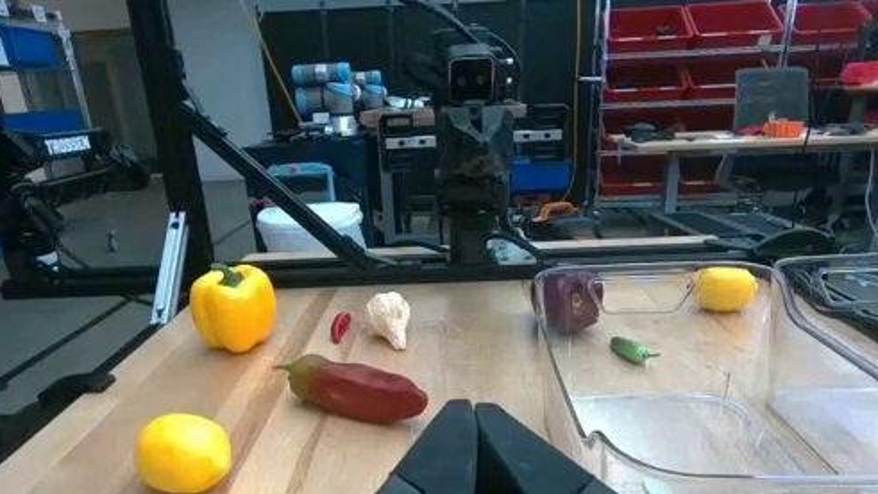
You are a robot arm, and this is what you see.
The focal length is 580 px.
Question: If the gripper and the red pepper at (x=367, y=394) were listed in the camera's left-to-right order, would the red pepper at (x=367, y=394) come first?
Answer: yes

Question: Reading the objects left to right like words in a sentence, does the lemon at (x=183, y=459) come before or after the red pepper at (x=367, y=394)?
Answer: before

Question: Suppose the picture is shown in a mirror. Does the lemon then appear on the right?
Answer: yes

